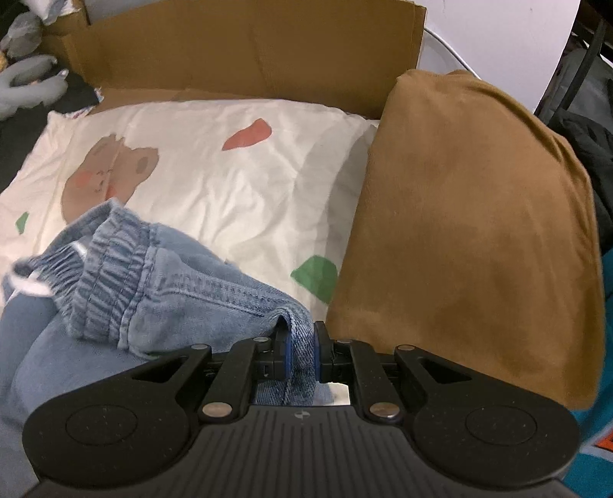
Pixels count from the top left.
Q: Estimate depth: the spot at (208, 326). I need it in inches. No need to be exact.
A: 5 inches from the camera.
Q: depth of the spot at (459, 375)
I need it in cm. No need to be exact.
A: Approximately 7 centimeters.
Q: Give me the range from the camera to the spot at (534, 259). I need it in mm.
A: 158 millimeters or so.
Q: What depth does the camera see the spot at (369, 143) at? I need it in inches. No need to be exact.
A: 13 inches or so.
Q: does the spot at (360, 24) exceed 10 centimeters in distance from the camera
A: Yes.
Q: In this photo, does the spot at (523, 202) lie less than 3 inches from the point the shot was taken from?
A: No.
